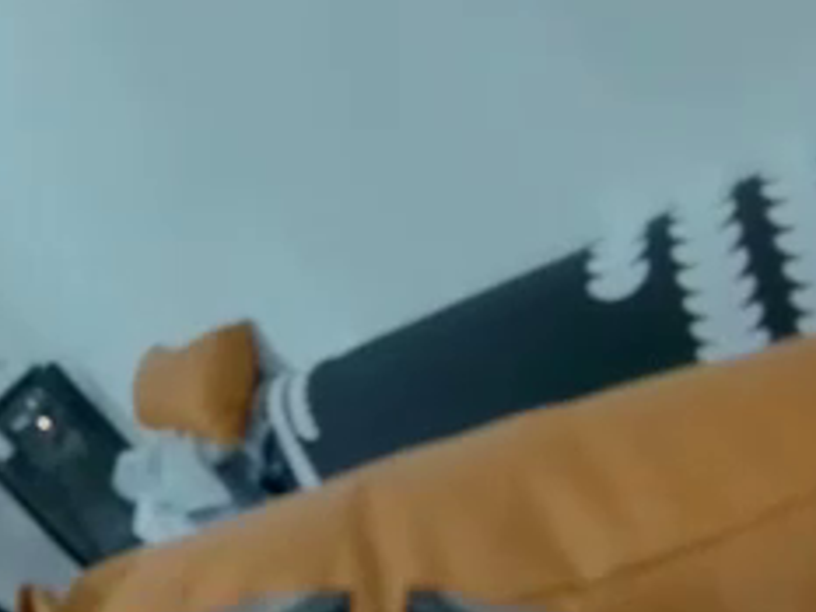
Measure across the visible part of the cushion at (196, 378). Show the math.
Physical span ≈ 14.3 cm
Edge pixels: (196, 340), (196, 435)
Span in pixels = 435 - 340 = 95 px
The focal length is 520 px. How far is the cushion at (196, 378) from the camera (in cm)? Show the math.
Distance = focal length * physical span / span in pixels = 520 * 14.3 / 95 = 78.3 cm
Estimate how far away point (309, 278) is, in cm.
63.4
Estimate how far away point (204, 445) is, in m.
0.793
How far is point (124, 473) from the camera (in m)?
0.836
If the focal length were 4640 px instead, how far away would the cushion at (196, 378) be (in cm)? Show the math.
Distance = focal length * physical span / span in pixels = 4640 * 14.3 / 95 = 698.4 cm
